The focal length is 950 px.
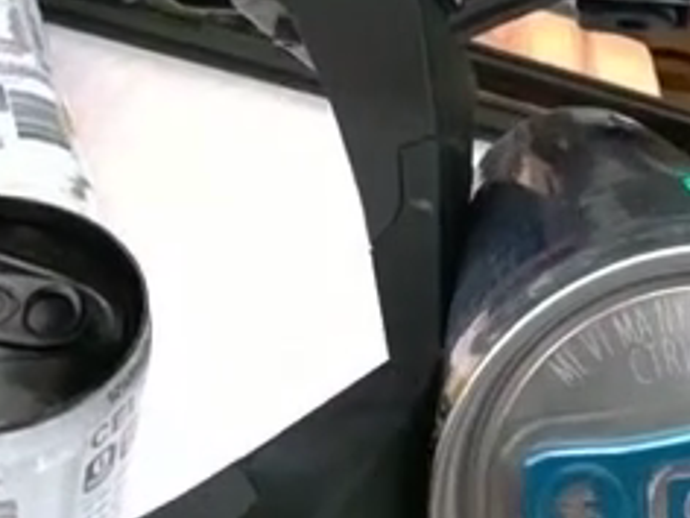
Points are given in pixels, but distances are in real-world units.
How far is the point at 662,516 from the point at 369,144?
0.086 m

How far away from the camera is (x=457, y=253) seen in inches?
6.21

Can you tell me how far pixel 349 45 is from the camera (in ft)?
0.485

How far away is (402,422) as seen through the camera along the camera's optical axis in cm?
8.5

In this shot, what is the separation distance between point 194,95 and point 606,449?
42.9cm

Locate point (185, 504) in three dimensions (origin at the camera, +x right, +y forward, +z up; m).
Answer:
(-0.011, 0.073, -0.017)

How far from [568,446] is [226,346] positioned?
30.7cm

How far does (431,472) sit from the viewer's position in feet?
0.288

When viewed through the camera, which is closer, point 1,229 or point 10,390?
point 10,390

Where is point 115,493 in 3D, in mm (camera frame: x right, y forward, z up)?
(-43, 201, -45)

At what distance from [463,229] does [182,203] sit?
0.291 metres

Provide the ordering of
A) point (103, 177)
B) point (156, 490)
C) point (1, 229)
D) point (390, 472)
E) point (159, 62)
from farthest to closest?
point (159, 62) > point (103, 177) > point (156, 490) > point (1, 229) > point (390, 472)

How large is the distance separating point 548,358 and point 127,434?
0.125 meters

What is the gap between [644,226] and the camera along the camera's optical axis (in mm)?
85

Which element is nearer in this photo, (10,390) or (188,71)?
(10,390)

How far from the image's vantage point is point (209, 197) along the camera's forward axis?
44.0 centimetres

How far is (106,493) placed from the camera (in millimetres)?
196

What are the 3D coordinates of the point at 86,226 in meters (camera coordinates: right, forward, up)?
(-0.048, 0.197, 0.006)

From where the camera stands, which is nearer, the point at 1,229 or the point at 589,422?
the point at 589,422

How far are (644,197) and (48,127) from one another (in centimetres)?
30.9

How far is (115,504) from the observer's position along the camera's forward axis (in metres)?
0.205

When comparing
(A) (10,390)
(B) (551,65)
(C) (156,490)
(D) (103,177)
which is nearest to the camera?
(A) (10,390)

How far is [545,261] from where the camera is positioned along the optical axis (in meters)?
0.089
